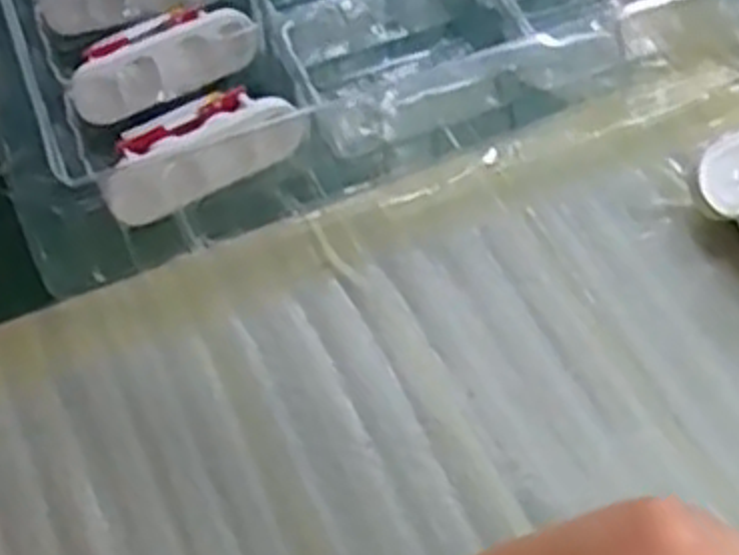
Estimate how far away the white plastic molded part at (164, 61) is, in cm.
37.8
